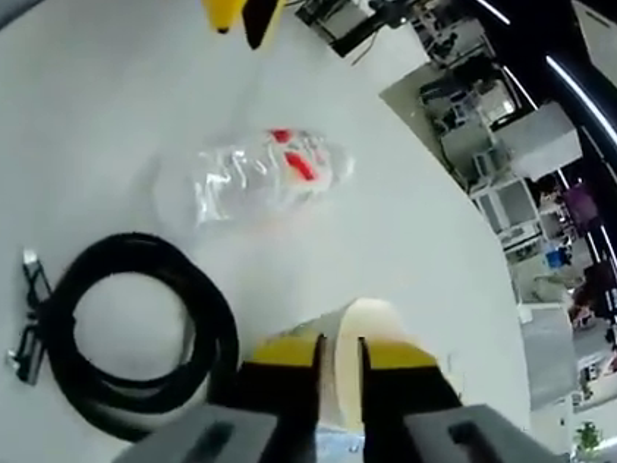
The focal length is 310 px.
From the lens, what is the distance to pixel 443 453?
46 mm

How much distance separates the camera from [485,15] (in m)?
3.647

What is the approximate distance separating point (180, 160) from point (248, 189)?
0.065 metres

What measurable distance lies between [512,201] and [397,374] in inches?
109.21

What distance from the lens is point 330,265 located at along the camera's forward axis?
267 mm

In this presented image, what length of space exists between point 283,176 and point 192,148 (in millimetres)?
78

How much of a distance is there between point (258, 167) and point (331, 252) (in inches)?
4.93

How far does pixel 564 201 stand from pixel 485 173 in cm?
111.3

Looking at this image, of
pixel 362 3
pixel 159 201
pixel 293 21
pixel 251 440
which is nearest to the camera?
pixel 251 440

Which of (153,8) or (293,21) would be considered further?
(293,21)

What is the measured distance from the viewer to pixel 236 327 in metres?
0.184

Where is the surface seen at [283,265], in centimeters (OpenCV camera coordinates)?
(-1.9, 2.6, 23.0)

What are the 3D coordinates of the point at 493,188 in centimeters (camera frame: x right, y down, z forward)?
(161.4, -35.3, 233.9)

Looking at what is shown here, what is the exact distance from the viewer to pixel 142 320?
0.471 feet

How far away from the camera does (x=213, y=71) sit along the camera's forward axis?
0.810 feet

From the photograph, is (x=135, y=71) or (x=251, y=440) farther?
(x=135, y=71)

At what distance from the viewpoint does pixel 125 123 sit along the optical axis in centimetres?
17.1

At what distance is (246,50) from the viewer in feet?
0.968

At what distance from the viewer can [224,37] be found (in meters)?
0.275

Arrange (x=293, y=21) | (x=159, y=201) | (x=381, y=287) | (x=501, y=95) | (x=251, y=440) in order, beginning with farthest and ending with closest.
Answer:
(x=501, y=95)
(x=293, y=21)
(x=381, y=287)
(x=159, y=201)
(x=251, y=440)

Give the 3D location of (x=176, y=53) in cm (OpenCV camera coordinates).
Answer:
(-12.0, -15.2, 22.0)

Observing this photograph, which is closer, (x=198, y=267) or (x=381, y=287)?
(x=198, y=267)

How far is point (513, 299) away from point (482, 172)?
124.98 inches
